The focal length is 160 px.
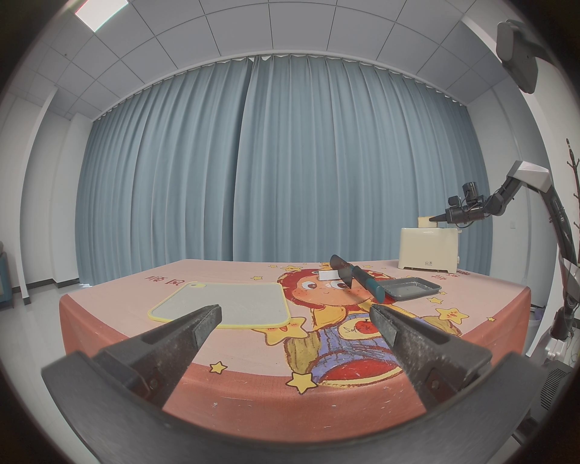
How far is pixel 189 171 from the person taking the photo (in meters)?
1.179

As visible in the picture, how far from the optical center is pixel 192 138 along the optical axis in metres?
1.168

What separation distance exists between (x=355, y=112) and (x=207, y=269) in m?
1.652

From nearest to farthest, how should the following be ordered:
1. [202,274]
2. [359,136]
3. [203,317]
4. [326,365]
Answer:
[203,317], [326,365], [202,274], [359,136]

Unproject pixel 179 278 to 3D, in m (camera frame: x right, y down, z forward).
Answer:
(-0.333, 0.145, 0.407)

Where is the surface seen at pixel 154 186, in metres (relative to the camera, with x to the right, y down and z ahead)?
(-1.279, -0.424, 1.187)

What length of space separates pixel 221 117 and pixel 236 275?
1.449 metres

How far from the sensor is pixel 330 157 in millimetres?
1194

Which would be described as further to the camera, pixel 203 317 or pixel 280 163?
pixel 280 163

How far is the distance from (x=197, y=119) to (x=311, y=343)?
1.804m

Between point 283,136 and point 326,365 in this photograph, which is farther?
point 283,136

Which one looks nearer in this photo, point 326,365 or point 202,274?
point 326,365

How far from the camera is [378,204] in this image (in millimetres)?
1205

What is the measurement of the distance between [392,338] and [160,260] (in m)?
1.709

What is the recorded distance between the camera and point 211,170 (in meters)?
1.175

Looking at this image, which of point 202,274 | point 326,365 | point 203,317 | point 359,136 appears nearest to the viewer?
point 203,317

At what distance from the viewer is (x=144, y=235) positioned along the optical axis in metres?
1.196

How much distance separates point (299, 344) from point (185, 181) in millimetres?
1465

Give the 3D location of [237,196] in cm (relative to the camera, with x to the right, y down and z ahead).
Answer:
(-39.1, -26.0, 115.0)

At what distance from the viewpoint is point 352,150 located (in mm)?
1195

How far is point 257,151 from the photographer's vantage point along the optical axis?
119.9cm

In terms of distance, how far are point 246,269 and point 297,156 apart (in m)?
0.988

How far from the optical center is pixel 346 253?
3.956ft
